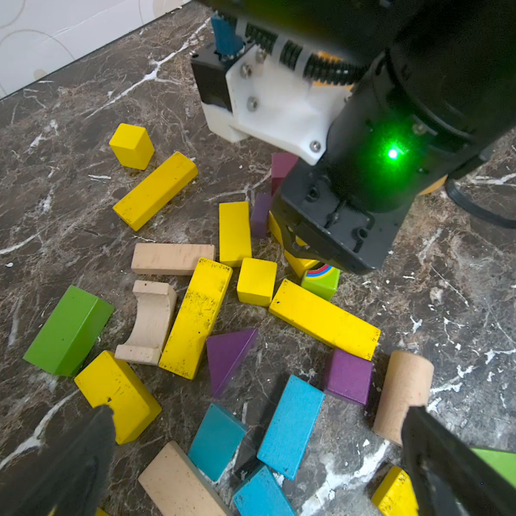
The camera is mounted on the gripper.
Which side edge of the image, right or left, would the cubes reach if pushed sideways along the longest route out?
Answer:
right
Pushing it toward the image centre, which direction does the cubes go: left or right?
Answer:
right
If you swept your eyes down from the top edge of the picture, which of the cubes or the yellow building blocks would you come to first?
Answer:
the cubes
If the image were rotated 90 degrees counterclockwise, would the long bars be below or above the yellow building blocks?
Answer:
above
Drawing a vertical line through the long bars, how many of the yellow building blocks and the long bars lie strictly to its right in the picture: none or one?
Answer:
none
